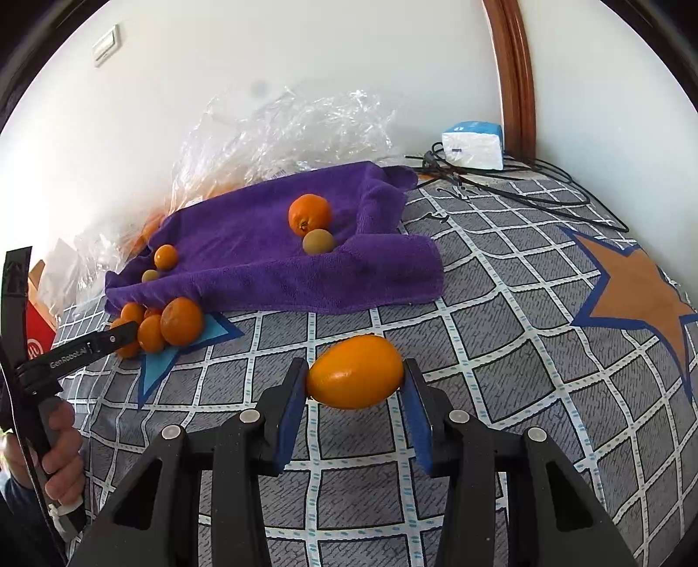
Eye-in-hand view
Is it the case that the point at x=379, y=455 is closer to the camera than the point at x=438, y=324? Reply YES or NO.
=> YES
The oval orange fruit @ x=354, y=372 is how far from the camera?
=> 3.8 inches from the camera.
Please report the distance between the lens and the point at x=572, y=266.
=> Looks like 6.3 inches.
Identify whichever of the point at x=247, y=206 and the point at x=496, y=411 lies farther from the camera.
=> the point at x=247, y=206
Calculate the distance from the point at x=438, y=324 to the oval orange fruit @ x=354, y=372.
=> Roughly 3.0 inches in a straight line.
Depth estimate for the point at x=367, y=101, please.
=> Somewhere near 12.1 inches.
Camera distance of the point at x=491, y=407?
=> Roughly 4.4 inches.
